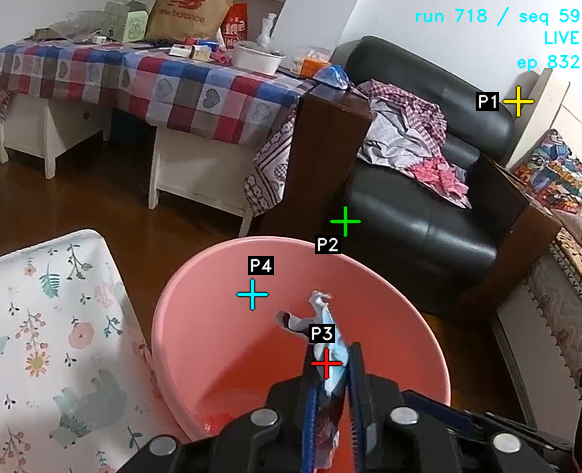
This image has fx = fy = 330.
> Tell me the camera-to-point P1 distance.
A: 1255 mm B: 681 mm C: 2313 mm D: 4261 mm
A
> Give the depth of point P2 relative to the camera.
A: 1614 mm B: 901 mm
B
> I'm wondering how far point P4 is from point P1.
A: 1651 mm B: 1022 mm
A
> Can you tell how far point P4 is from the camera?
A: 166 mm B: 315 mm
B
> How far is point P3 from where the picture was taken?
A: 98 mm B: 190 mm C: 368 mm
A
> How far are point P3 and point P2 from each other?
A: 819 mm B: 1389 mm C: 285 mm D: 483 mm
A
